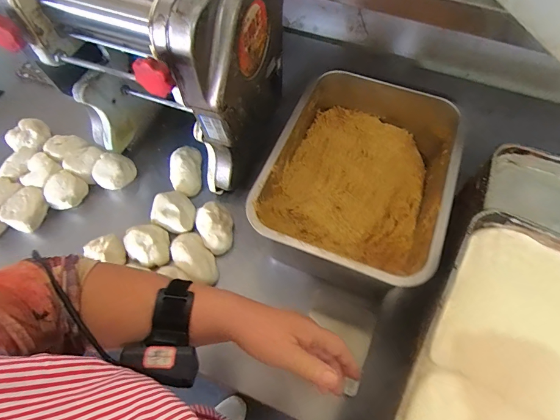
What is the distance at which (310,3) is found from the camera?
33.13 inches

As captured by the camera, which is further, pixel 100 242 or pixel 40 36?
pixel 100 242

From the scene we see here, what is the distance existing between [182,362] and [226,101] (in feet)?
0.994

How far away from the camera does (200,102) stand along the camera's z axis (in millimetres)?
439

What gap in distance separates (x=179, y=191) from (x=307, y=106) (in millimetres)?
274

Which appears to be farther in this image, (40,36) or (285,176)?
(285,176)

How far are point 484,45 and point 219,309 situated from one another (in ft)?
2.687

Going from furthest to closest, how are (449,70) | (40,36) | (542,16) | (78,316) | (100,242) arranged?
(449,70)
(100,242)
(40,36)
(542,16)
(78,316)

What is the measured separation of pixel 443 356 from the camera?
376 mm

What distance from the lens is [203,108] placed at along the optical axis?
0.451 m

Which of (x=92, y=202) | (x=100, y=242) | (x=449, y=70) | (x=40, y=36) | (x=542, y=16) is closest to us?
(x=542, y=16)

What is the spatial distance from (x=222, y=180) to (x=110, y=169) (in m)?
0.202

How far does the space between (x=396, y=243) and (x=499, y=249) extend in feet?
0.548

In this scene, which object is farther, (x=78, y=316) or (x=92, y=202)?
(x=92, y=202)

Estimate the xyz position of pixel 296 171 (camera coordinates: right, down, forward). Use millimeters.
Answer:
(28, -65, 610)

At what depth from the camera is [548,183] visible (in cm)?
52.0

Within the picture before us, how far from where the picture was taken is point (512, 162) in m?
0.528

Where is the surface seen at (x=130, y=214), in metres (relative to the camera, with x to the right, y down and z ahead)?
(-0.282, 0.009, 0.675)

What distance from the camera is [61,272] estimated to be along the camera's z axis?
1.145 ft

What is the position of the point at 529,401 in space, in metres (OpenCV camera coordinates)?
(0.245, 0.189, 0.353)

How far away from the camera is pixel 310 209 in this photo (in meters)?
0.577

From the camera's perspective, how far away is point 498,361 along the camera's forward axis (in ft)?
1.226

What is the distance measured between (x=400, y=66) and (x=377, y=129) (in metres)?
0.373
